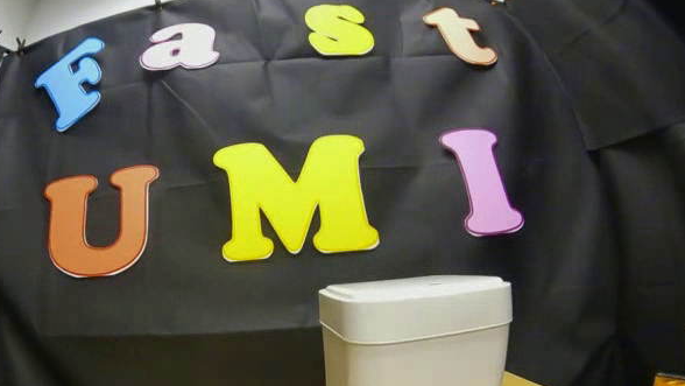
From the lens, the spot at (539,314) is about 79.0 cm away.
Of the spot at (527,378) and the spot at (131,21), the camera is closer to the spot at (527,378).
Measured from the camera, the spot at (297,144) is 86.9 cm away.
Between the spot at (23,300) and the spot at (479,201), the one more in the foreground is the spot at (23,300).
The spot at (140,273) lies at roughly 69.0 cm from the camera.
